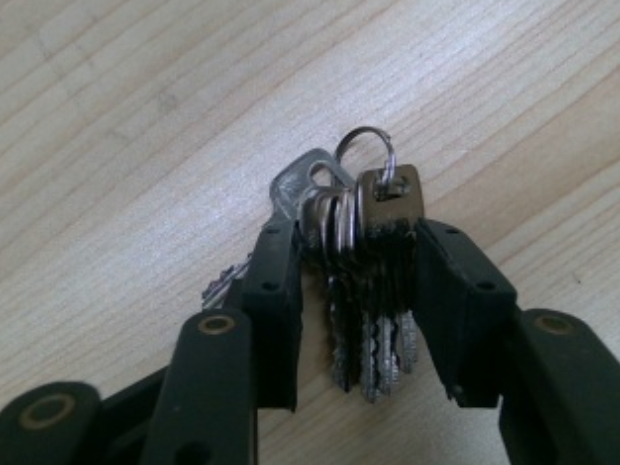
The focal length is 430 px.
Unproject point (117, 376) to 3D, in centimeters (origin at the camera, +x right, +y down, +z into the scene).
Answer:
(-5.1, 3.9, 11.5)

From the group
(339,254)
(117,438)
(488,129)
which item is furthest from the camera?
(488,129)

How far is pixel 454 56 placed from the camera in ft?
0.366

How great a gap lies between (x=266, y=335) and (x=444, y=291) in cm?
3.2

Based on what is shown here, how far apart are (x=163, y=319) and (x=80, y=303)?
0.023 metres

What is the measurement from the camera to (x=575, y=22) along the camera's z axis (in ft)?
0.362

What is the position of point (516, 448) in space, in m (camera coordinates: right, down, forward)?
(0.032, 0.034, 0.067)

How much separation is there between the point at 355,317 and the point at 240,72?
0.232ft

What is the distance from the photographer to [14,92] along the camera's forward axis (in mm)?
117

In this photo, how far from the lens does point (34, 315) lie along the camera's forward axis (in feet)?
0.380

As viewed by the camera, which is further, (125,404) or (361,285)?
(361,285)

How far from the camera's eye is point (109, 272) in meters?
0.115

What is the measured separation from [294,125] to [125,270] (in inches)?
2.32

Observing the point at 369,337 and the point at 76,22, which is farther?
the point at 76,22

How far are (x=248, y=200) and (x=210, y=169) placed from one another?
0.52 inches

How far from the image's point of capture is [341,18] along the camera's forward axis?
113 mm

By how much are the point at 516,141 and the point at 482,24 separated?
3.2 cm

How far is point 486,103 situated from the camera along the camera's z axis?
111 mm

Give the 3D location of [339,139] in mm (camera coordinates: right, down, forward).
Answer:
(8, -24, 113)

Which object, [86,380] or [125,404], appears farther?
[86,380]

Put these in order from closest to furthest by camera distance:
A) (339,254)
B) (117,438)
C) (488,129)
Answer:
(117,438) < (339,254) < (488,129)

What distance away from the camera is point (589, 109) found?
0.110 metres

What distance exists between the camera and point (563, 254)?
10.9 centimetres
